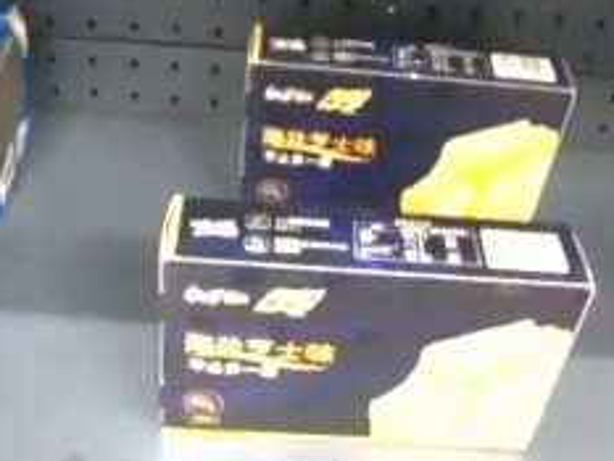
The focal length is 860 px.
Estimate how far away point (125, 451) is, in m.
0.396
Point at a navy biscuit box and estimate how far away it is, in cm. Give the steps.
Position in the image: (378, 325)
Edge pixels: (161, 311), (574, 339)
Size in pixels = √((574 - 161)² + (339 - 311)²) = 414 px
True size ≈ 17.7 cm
Depth = focal length · true size / size in pixels = 860 · 17.7 / 414 = 36.8 cm
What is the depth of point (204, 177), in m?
0.536
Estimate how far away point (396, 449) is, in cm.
41.1
